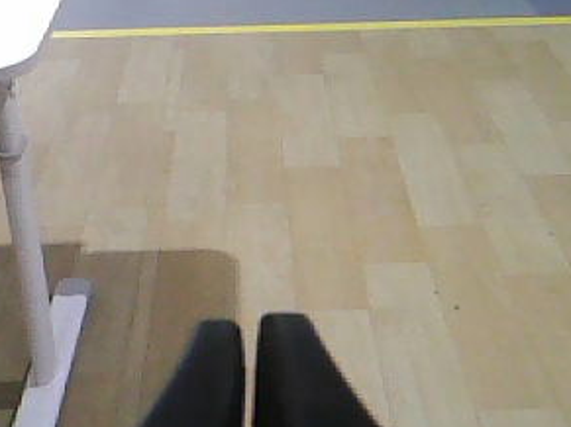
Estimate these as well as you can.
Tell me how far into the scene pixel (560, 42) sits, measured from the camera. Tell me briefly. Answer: I'd estimate 2.71 meters.
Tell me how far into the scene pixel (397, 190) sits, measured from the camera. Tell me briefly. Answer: I'd estimate 2.00 meters.
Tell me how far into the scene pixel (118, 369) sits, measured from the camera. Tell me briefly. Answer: I'd estimate 1.53 meters.
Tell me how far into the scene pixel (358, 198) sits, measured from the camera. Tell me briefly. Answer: I'd estimate 1.98 meters.
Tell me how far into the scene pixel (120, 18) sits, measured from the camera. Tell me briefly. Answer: I'd estimate 2.90 meters.
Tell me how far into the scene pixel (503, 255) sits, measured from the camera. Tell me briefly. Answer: I'd estimate 1.79 meters.
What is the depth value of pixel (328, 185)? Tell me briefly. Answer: Roughly 2.03 meters from the viewpoint.
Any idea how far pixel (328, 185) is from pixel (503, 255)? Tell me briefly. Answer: Best guess: 0.41 meters.
